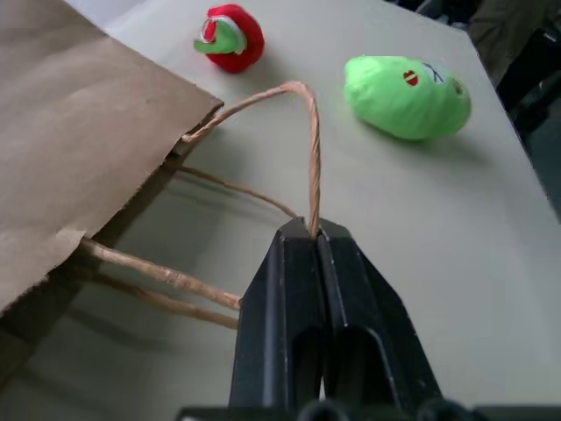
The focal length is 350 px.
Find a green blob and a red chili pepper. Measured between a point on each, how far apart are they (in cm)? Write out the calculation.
Green blob: at (408, 96), depth ≈ 23.8 cm
Red chili pepper: at (231, 36), depth ≈ 23.9 cm
Offset across the image ≈ 12.8 cm
Depth offset = 23.9 - 23.8 = 0.1 cm
Total distance = √(offset across the image² + depth offset²) = √(12.8² + 0.1²) = 12.8 cm
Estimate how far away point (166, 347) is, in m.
0.125
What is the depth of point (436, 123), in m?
0.245
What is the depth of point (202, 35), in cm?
24.3
